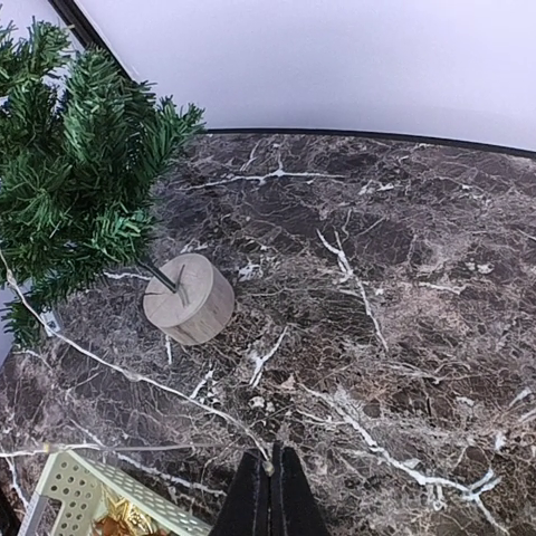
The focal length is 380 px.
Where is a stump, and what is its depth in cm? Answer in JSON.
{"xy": [192, 315], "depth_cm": 38.2}
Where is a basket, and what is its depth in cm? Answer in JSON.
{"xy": [73, 479], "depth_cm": 31.9}
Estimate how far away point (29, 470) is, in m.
0.41
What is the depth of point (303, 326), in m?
0.38
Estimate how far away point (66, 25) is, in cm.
56.6
